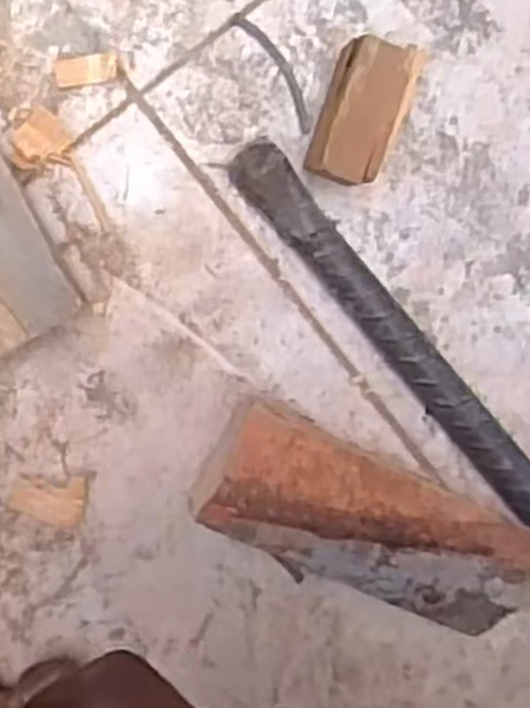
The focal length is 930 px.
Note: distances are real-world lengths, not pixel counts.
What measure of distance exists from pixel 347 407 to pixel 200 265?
100mm

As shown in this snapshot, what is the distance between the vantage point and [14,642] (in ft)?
1.484

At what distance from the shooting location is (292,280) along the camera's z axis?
45.5 cm

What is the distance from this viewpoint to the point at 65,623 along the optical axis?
45.6cm

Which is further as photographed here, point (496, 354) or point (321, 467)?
point (496, 354)

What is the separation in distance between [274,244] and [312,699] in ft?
0.722

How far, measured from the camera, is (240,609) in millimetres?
466

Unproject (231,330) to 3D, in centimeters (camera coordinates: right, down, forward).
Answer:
(-1.7, -1.2, 45.4)

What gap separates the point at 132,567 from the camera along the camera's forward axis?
458mm

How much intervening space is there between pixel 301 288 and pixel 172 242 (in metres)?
0.066

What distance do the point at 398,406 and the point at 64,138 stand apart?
0.208 metres

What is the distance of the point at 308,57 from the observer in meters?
0.444

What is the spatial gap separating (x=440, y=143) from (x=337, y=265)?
0.082m

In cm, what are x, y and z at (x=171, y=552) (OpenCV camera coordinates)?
(-4.6, 9.5, 46.0)

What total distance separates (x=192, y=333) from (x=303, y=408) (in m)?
0.065

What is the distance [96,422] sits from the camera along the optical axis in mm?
447

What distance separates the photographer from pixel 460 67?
45.5 cm

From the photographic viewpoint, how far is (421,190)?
1.504 feet

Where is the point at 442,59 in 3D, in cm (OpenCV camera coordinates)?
(8.6, -14.4, 45.3)
